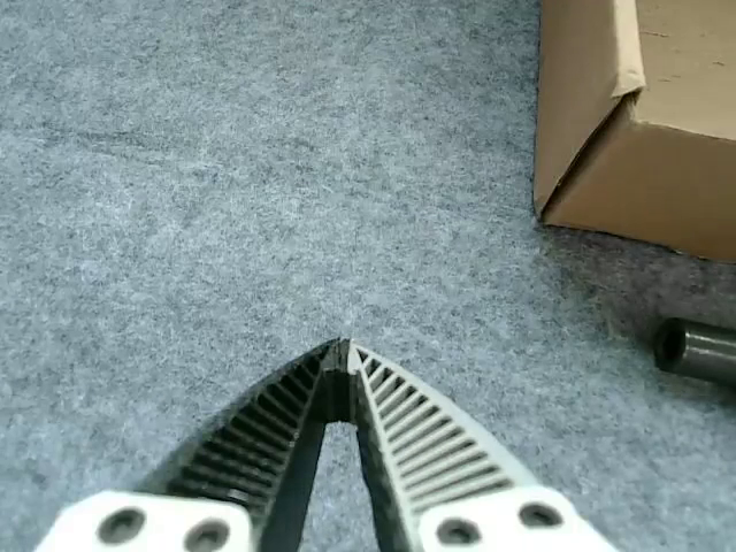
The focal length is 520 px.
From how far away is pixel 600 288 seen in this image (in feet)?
0.587

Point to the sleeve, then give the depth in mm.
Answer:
[696,349], 156 mm

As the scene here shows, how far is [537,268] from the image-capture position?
18.0cm

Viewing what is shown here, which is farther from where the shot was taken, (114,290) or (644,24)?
(644,24)

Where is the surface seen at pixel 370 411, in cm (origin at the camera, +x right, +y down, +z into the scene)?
(0.1, 2.7, 10.2)

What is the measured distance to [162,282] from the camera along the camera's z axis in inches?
6.79

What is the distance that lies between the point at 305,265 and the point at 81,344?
7.4cm

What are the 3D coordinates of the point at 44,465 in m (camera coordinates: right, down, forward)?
(-0.093, 0.054, 0.149)

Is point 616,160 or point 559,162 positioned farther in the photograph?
point 559,162

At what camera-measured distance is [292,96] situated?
20.7 centimetres

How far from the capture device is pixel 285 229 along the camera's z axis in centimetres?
18.2

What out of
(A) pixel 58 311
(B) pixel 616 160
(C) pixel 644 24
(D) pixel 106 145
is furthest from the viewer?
(C) pixel 644 24

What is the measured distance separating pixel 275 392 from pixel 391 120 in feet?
0.439

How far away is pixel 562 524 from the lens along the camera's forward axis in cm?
7.2

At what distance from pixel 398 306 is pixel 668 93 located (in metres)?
0.143

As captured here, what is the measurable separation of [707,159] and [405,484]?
0.398ft

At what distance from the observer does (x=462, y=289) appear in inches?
6.91

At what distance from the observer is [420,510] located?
76 mm
